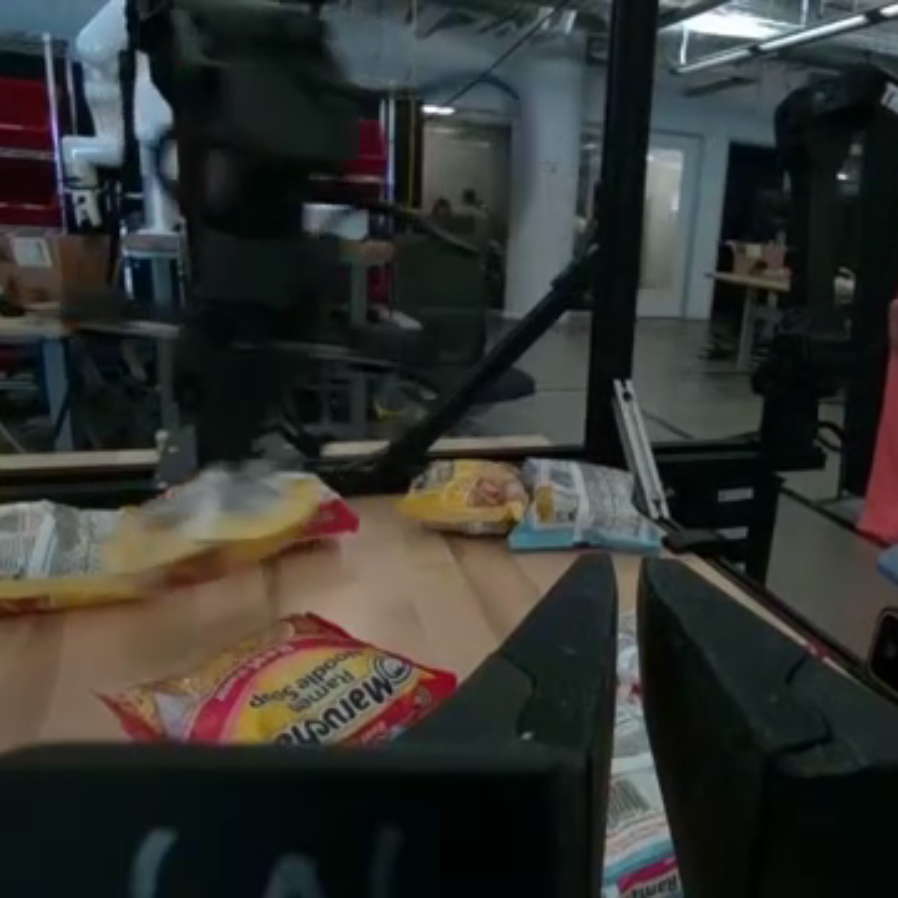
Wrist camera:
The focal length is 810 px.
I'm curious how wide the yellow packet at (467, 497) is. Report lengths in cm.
Roughly 10.3cm

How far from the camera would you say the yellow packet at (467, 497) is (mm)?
Roughly 688mm

